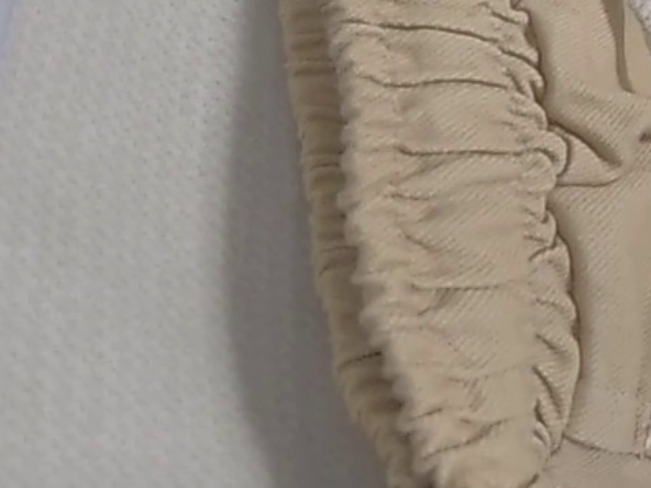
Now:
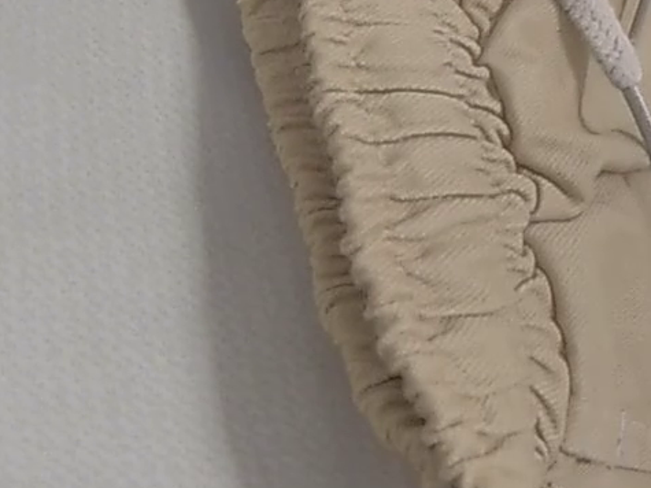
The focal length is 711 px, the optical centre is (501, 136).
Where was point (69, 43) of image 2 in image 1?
out of view
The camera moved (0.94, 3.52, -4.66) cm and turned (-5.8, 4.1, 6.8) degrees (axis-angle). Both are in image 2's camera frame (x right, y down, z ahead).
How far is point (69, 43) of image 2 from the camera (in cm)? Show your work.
In image 1: out of view, so can't triangulate
Depth by eye ~ 9.5 cm
